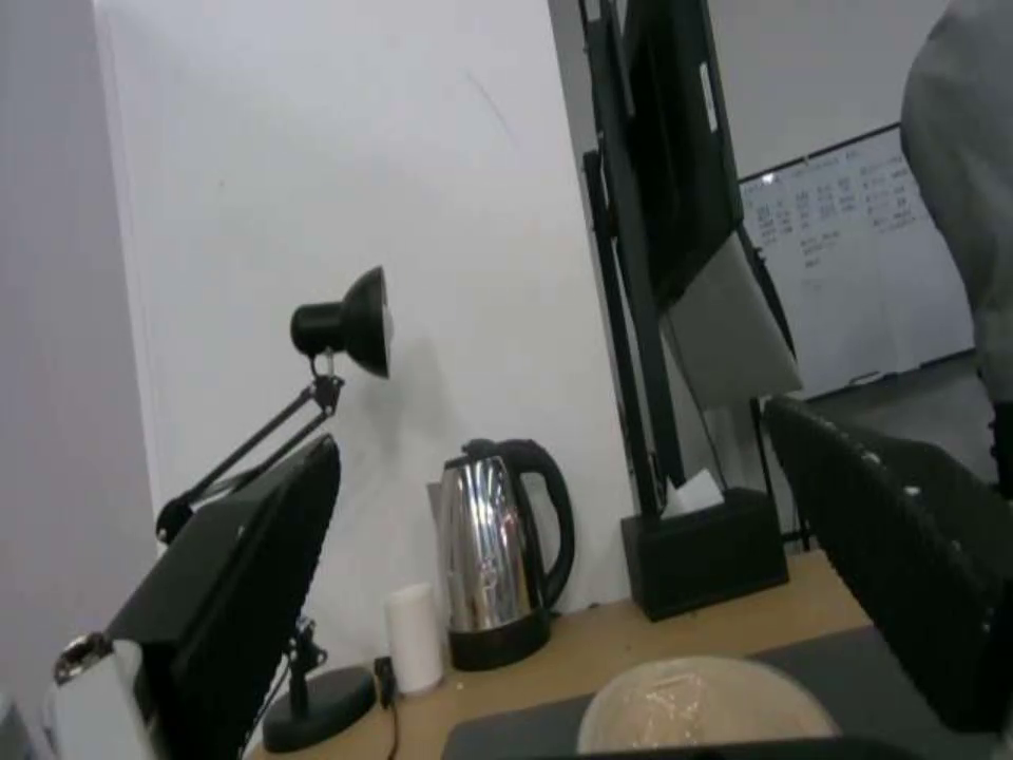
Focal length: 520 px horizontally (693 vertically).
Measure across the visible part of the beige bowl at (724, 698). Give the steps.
Actual size ≈ 14.4 cm
Edges: (588, 708), (809, 693)
Size in pixels = √((809 - 588)² + (708 - 693)²) = 222 px
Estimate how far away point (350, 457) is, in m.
0.889
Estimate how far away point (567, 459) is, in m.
0.837
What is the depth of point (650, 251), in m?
1.049
